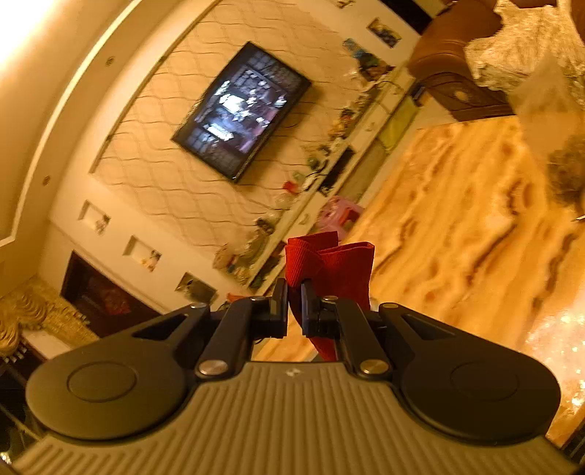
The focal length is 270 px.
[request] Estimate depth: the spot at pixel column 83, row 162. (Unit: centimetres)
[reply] 188 cm
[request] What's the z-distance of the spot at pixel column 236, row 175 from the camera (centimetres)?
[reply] 213 cm
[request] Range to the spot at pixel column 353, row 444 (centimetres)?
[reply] 3 cm
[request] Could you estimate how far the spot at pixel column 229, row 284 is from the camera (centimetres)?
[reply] 235 cm
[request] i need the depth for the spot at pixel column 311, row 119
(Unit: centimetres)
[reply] 218 cm
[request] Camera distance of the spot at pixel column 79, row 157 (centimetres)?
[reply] 186 cm
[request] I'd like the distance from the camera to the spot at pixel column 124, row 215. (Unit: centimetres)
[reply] 209 cm
